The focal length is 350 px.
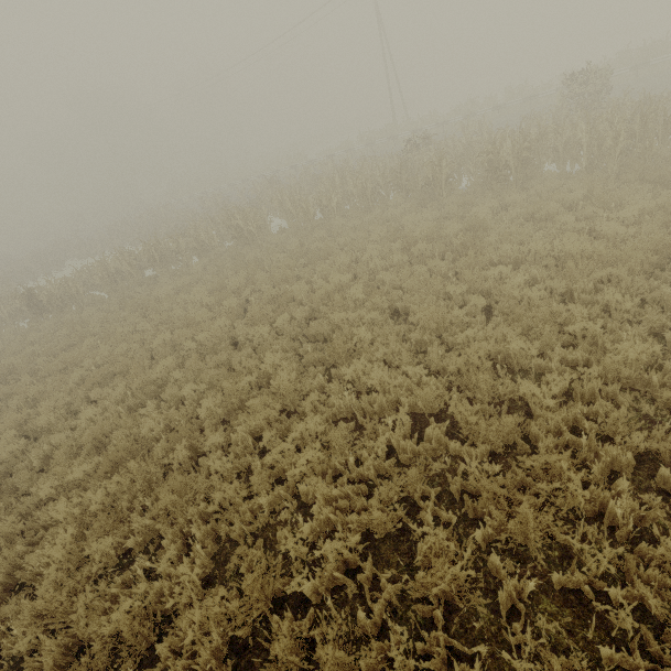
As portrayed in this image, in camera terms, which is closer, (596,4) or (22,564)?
(22,564)

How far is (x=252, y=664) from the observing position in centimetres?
367

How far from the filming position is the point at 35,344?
13723 millimetres

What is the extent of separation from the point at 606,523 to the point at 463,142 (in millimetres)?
16523

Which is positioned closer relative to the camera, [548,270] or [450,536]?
[450,536]

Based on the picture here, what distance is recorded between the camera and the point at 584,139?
12.1m

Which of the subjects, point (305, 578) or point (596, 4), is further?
point (596, 4)

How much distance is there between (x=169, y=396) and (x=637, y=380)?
8882mm

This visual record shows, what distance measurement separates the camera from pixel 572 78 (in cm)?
1599

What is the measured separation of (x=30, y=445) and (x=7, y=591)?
11.5 feet

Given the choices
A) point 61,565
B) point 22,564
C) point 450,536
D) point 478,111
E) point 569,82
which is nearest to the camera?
point 450,536

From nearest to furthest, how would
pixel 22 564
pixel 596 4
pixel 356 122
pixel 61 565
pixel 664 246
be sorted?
pixel 61 565 < pixel 22 564 < pixel 664 246 < pixel 356 122 < pixel 596 4

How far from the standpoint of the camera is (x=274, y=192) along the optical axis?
72.7ft

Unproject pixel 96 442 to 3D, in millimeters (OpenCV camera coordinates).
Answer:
(-4883, 2182, 7125)

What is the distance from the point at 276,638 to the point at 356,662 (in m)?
1.08

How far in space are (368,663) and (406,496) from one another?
185 centimetres

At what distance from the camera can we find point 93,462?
6.52 m

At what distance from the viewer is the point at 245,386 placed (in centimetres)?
707

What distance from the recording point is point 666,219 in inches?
308

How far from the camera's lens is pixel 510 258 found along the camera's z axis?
28.7 feet

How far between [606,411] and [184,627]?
5.83m
